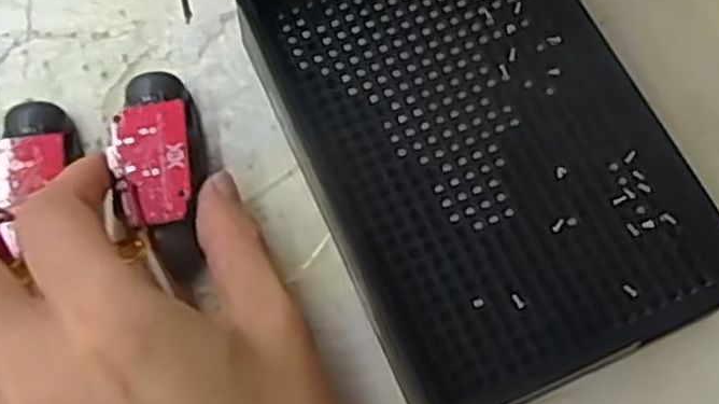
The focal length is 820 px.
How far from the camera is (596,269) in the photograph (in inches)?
8.55

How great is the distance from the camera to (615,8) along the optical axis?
26.3cm

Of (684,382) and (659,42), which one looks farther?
(659,42)

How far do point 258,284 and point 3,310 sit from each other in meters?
0.058

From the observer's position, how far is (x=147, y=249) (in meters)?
0.217

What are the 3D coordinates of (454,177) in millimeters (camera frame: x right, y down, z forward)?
(27, -7, 228)

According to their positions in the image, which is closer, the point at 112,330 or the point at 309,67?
the point at 112,330

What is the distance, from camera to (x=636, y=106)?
0.766 feet

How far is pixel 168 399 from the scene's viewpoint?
0.170m

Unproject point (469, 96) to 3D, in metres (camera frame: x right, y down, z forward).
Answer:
(0.032, -0.031, 0.237)

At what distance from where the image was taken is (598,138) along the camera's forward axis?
0.759 feet

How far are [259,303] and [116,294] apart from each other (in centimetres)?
3.7

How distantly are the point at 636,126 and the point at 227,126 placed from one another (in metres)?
0.121

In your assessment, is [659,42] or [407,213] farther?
[659,42]

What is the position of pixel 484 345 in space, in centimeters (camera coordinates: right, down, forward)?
(3.2, 3.6, 21.0)

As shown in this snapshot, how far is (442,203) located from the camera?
0.738 ft

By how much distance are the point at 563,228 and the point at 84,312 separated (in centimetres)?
12.4

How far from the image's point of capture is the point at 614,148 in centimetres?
23.0

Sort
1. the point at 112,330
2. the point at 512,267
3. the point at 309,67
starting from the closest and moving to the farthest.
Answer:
the point at 112,330 → the point at 512,267 → the point at 309,67

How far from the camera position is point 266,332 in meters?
0.195

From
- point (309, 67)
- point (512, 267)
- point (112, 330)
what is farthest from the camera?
point (309, 67)

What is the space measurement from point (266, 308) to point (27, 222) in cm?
5.9
